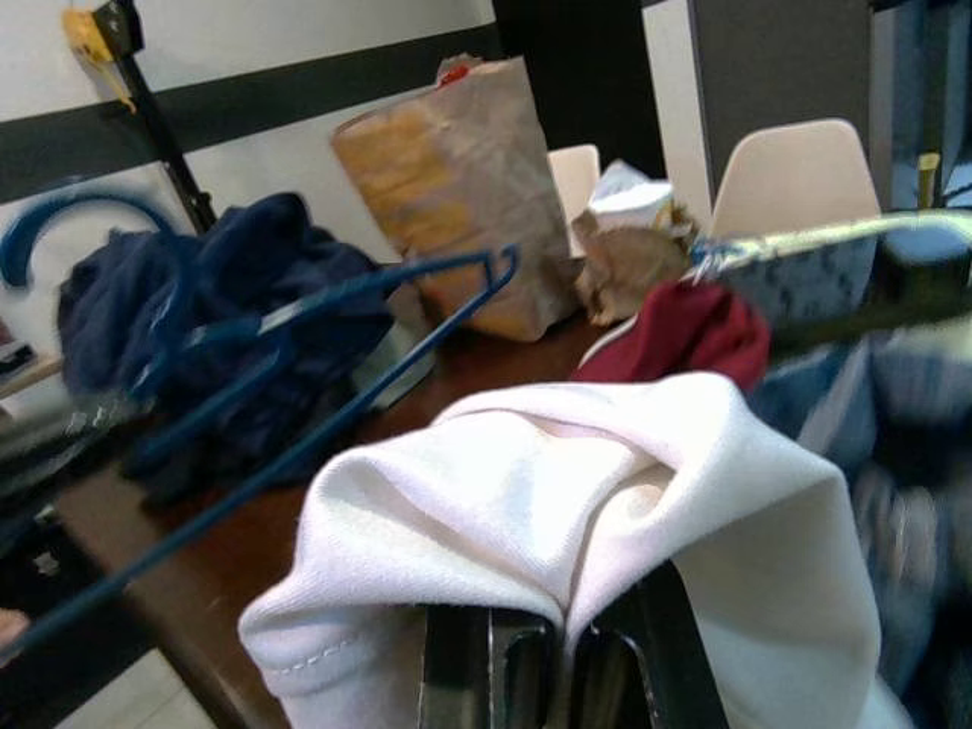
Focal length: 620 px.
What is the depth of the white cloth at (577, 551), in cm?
8.1
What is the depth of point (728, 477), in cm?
7.0
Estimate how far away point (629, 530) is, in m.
0.068
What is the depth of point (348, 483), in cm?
7.6
